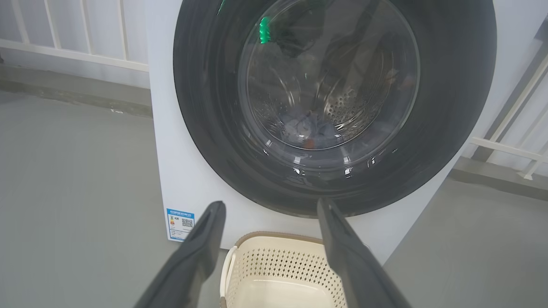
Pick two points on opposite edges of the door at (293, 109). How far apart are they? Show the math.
Physical span ~ 46.2 cm
Endpoints: (180, 109), (481, 109)
Span in the image = 481 - 180 = 301 px
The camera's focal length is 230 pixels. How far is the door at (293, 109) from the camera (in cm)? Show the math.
Distance from the camera = focal length * physical span / span in the image = 230 * 46.2 / 301 = 35.3 cm
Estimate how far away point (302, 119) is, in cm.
44.1
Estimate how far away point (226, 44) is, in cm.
34.3
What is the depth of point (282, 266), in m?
0.564
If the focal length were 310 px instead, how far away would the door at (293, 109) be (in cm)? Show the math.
Distance from the camera = focal length * physical span / span in the image = 310 * 46.2 / 301 = 47.6 cm
